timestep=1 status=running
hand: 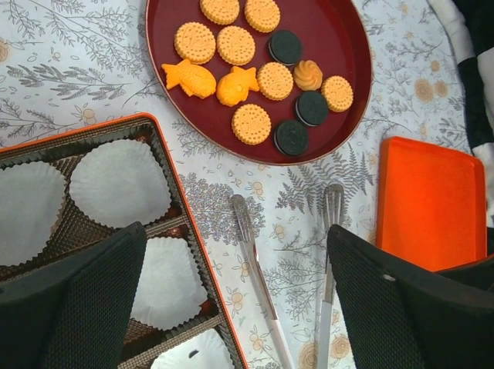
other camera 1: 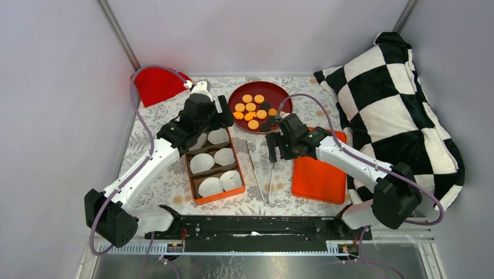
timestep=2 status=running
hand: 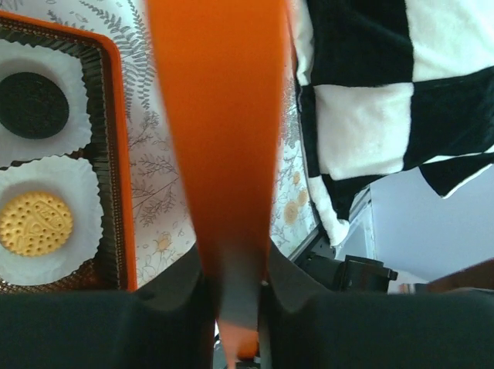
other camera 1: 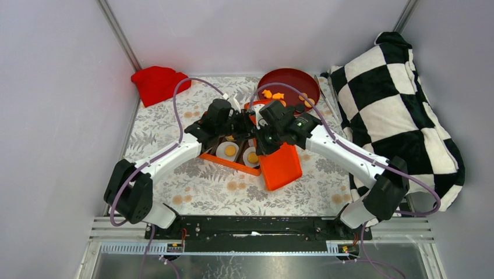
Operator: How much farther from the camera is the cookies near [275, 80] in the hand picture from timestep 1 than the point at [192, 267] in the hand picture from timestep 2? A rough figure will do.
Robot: 32 centimetres.
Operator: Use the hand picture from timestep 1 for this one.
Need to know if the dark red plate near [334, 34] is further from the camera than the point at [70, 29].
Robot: Yes.
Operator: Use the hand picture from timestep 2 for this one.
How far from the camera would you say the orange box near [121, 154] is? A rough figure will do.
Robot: ~24 centimetres.
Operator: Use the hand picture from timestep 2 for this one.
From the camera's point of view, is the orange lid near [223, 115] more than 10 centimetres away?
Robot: No.
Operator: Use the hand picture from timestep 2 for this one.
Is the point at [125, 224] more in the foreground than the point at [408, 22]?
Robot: Yes.
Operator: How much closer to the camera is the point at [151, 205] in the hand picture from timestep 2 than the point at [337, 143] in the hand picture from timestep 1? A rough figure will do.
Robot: 10 centimetres.
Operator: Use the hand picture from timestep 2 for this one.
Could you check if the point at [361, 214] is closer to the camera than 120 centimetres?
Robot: Yes.
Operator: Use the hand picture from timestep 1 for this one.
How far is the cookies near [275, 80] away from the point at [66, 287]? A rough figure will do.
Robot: ~37 centimetres.
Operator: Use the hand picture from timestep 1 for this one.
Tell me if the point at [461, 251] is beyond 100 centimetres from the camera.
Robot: No.
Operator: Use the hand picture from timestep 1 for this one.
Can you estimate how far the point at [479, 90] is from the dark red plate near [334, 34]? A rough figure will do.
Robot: ~28 centimetres.
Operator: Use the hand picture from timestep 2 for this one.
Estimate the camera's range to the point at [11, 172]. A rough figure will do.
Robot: ~23 centimetres.
